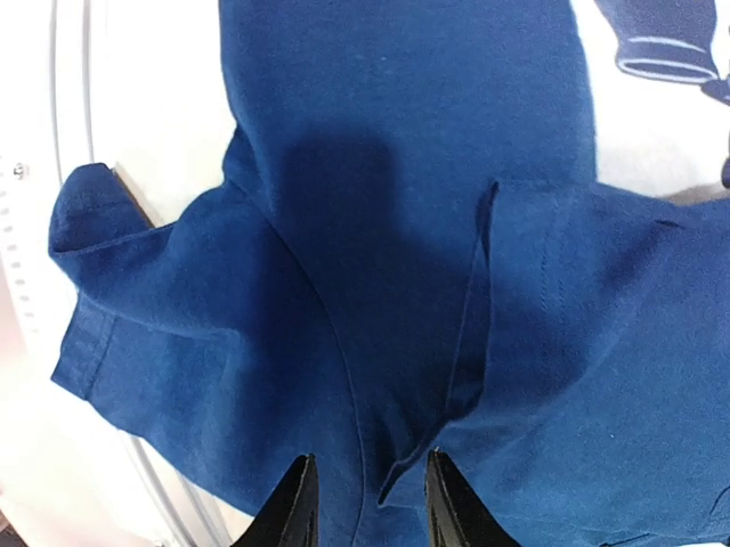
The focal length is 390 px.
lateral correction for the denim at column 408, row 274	right
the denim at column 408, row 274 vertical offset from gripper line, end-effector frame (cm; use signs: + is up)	3
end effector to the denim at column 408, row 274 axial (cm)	6
